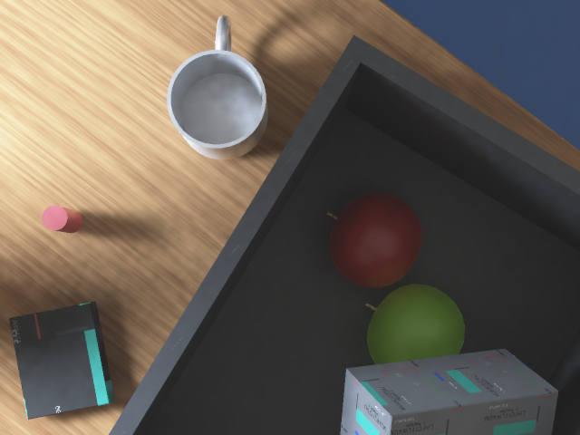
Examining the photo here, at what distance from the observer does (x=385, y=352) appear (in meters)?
0.895

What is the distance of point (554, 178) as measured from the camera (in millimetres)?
753

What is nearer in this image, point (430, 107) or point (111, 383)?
point (430, 107)

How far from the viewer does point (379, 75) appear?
0.763m

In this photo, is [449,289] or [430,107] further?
[449,289]

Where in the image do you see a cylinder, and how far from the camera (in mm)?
(62, 219), 904 mm

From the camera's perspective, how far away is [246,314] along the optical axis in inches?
38.00

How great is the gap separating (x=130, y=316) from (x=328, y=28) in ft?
1.001

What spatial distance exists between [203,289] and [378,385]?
14.2 centimetres

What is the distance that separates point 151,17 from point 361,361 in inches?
13.82

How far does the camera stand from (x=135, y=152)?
0.974m

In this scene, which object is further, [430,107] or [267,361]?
[267,361]

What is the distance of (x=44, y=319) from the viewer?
940 millimetres

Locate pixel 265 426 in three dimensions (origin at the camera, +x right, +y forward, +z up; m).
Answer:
(-0.021, 0.961, -0.180)

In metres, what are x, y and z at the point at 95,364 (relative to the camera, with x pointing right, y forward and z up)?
(-0.163, 0.939, -0.124)

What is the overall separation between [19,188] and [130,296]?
136 millimetres

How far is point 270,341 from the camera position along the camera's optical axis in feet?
3.163

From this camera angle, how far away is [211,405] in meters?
0.961
